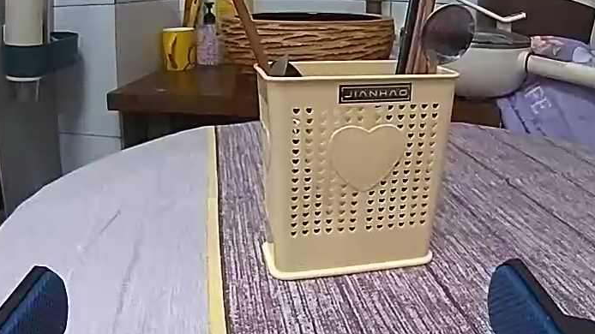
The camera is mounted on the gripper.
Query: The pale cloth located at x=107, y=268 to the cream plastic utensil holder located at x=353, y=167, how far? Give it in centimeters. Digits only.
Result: 20.9
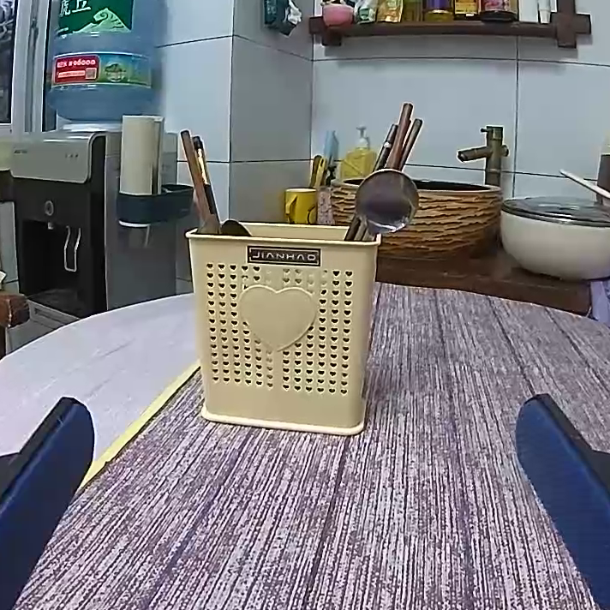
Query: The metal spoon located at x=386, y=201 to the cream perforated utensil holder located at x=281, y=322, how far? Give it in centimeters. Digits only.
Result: 11.8
